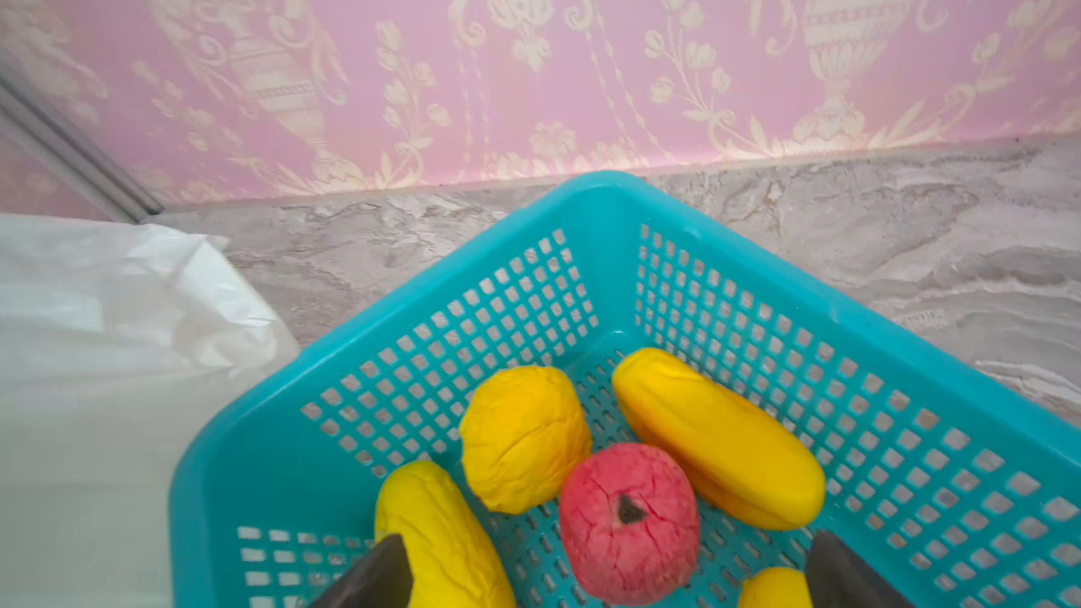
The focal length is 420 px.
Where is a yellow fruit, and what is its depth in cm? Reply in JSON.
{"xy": [523, 430], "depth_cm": 22.9}
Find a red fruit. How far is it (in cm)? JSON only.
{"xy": [628, 503], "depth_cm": 19.8}
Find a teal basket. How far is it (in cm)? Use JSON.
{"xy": [1039, 545], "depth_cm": 15.3}
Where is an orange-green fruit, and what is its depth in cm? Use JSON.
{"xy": [749, 467], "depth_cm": 21.1}
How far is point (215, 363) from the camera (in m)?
0.241
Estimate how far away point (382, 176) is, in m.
0.533
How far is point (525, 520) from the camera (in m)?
0.260
